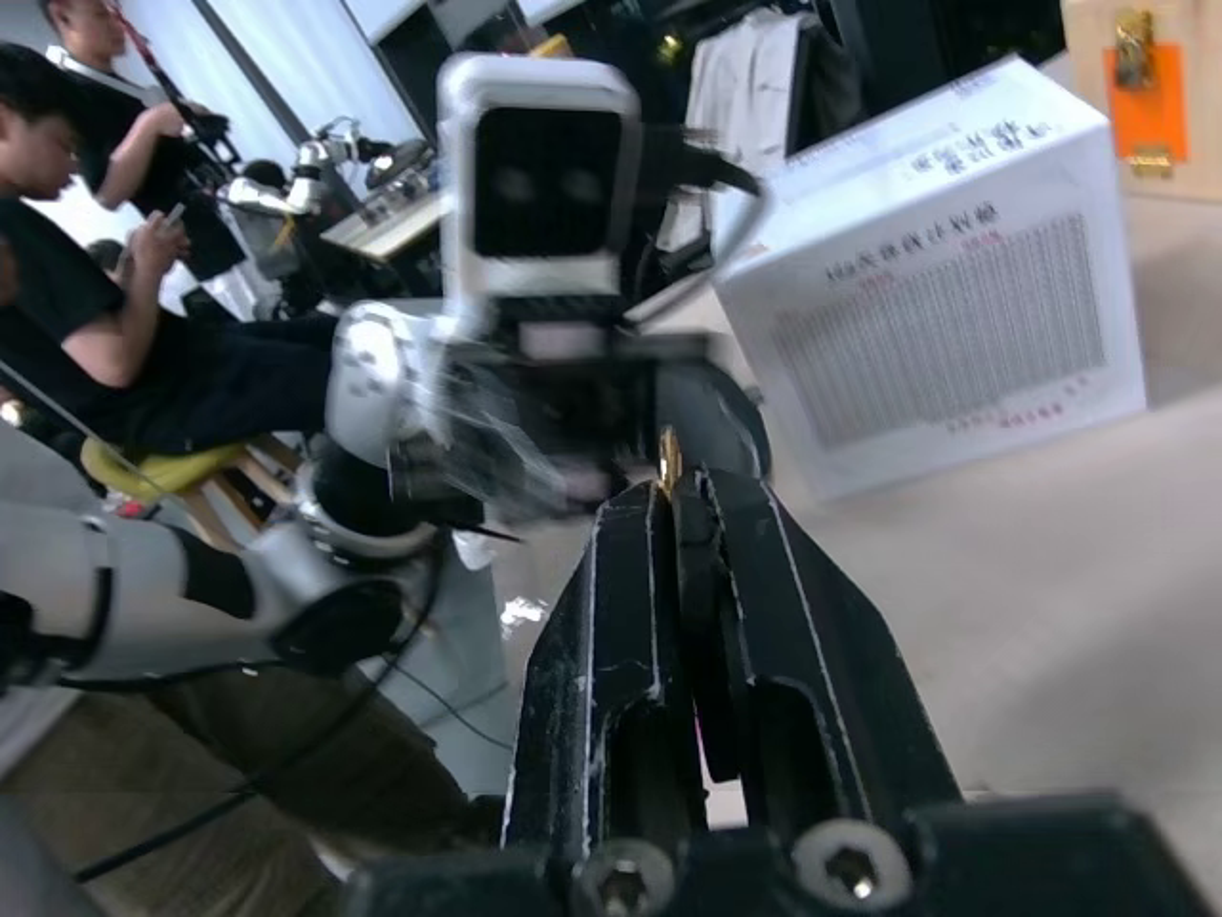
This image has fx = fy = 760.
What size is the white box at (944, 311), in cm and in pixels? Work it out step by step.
Actual span ~ 18.3 cm
Endpoints: (885, 117), (988, 455)
Apparent span = sqrt((988 - 885)**2 + (455 - 117)**2) = 353 px
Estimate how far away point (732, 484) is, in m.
0.083
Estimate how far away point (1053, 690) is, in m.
0.278
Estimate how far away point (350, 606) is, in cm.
37.8
